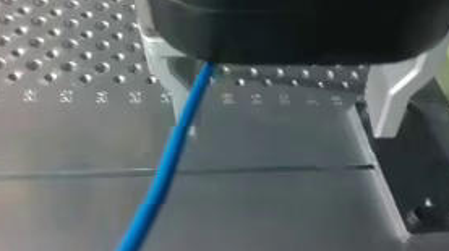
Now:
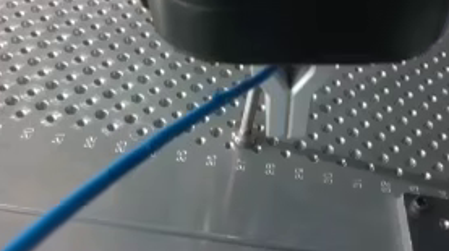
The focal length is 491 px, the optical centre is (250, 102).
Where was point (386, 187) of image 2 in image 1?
[337, 100]
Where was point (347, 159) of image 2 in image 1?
[297, 80]
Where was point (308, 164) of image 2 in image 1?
[263, 89]
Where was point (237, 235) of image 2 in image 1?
[211, 165]
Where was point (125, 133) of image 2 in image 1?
[68, 82]
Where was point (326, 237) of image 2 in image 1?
[295, 153]
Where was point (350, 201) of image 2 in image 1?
[309, 118]
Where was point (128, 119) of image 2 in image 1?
[67, 67]
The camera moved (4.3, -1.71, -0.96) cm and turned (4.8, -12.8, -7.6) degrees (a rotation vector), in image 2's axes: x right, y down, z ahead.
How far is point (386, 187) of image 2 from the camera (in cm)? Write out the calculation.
Match in image 1: (337, 100)
Lens distortion: small
Without the rotation = (337, 100) rotated by (-4.8, 12.8, 7.6) degrees = (454, 163)
Parallax in x = 454 − 386 = 68 px
Pixels from centre = 454 − 250 = 204 px
Depth = (focal length × move right − pixels from centre × move ahead) ÷ parallax = (491 × 4.3 − 204 × (-0.96)) ÷ 68 = (2111.3 − (-195.84)) ÷ 68 = 2307.14 ÷ 68 = 33.9 cm
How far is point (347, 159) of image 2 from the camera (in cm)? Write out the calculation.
Match in image 1: (297, 80)
Lens distortion: small
Without the rotation = (297, 80) rotated by (-4.8, 12.8, 7.6) degrees = (412, 135)
Parallax in x = 412 − 347 = 65 px
Pixels from centre = 412 − 250 = 162 px
Depth = (focal length × move right − pixels from centre × move ahead) ÷ parallax = (491 × 4.3 − 162 × (-0.96)) ÷ 65 = (2111.3 − (-155.52)) ÷ 65 = 2266.82 ÷ 65 = 34.9 cm
